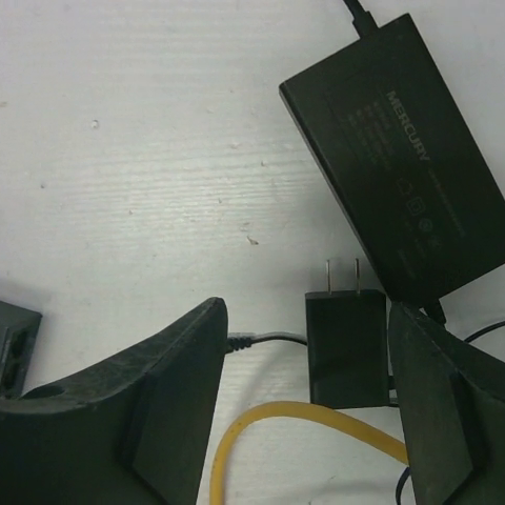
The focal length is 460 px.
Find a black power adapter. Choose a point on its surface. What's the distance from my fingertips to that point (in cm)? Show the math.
Where the fingertips would meet: at (306, 308), depth ≈ 14.9 cm
Black power adapter: at (369, 102), depth ≈ 17.6 cm
Forward = object depth - fingertip depth = 17.6 - 14.9 = 2.7 cm
Right of the fingertips ≈ 2.4 cm
Down from the fingertips ≈ -7.6 cm
Straight-line distance = √(forward² + right² + down²) = √(2.7² + 2.4² + (-7.6)²) = 8.4 cm
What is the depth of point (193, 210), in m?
0.217
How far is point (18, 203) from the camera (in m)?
0.217
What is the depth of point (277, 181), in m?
0.215
